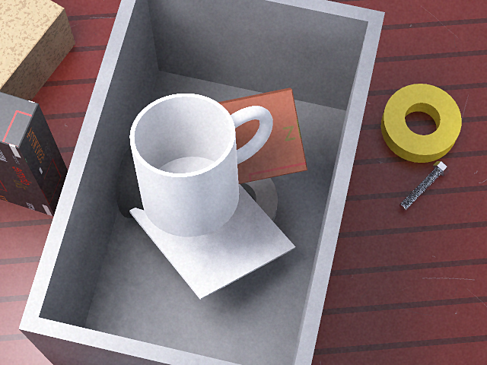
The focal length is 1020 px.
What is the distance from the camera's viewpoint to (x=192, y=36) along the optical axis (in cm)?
87.1

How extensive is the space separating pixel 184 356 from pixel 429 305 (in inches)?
10.80

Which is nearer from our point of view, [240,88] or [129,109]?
[129,109]

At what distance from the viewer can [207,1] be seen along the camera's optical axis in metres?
0.811

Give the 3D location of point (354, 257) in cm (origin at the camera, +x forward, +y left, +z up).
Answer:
(89.4, -9.8, -6.6)

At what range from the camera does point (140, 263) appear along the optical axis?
2.911 feet

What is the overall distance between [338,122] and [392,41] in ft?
0.331

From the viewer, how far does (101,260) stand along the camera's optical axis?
34.59 inches

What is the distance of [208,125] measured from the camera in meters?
0.754

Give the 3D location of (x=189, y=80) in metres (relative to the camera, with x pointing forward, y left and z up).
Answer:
(0.948, 0.050, 0.094)

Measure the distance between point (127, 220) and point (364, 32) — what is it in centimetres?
26.8

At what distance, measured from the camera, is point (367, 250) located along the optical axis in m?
0.896

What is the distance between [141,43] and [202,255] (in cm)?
18.2

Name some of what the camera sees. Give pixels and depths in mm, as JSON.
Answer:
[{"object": "mug", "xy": [191, 147], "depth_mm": 783}, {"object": "bolt", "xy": [424, 184], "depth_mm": 907}]

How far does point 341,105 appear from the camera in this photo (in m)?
0.930

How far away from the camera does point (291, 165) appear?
0.798m

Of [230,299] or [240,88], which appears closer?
[230,299]
